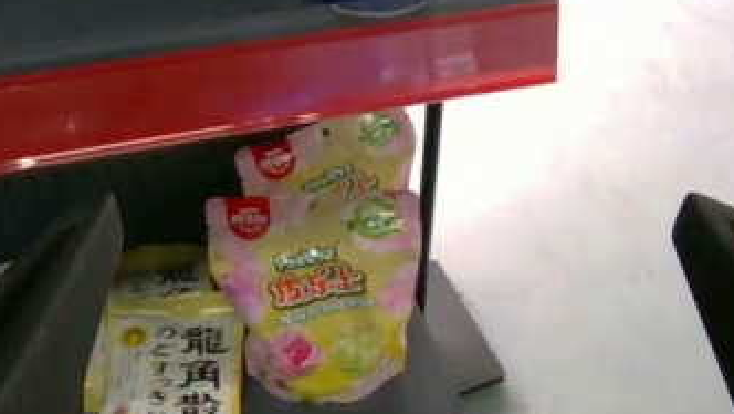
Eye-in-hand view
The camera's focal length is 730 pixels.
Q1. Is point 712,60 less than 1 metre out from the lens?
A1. No

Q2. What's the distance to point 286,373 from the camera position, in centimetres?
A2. 63.7 centimetres

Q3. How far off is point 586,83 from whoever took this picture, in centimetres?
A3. 190.0 centimetres

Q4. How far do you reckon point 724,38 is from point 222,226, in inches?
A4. 75.2 inches

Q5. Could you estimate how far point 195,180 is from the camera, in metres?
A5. 0.755 metres

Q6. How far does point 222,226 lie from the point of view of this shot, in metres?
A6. 0.586 metres

